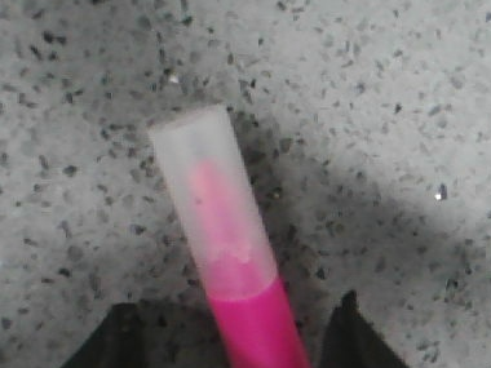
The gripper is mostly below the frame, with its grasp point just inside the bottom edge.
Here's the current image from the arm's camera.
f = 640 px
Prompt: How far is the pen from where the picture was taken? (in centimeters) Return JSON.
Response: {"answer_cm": 12.3}

